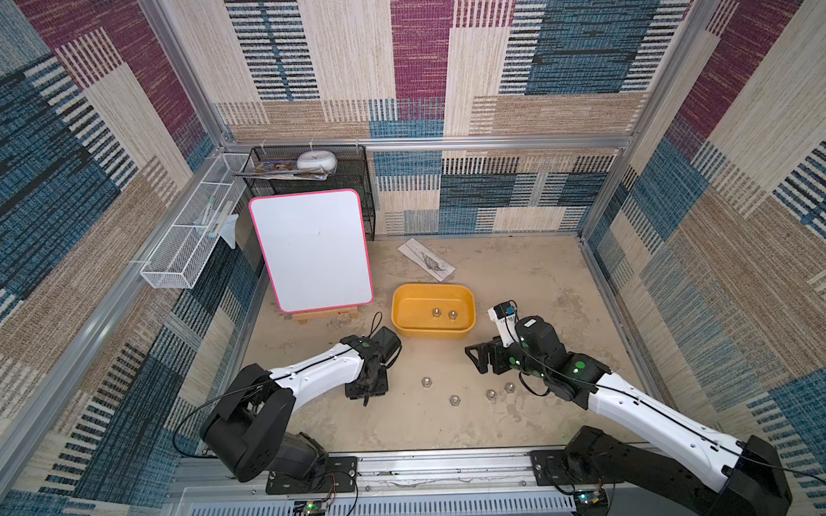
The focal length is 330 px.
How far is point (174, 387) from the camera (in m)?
0.759
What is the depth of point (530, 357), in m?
0.624
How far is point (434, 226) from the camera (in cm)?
123.9
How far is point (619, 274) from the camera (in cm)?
107.4
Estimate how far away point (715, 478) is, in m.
0.417
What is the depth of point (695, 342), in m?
0.783
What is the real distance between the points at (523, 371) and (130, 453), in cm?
79.6
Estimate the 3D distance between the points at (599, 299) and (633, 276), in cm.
12.0
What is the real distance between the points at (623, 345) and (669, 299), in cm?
18.5
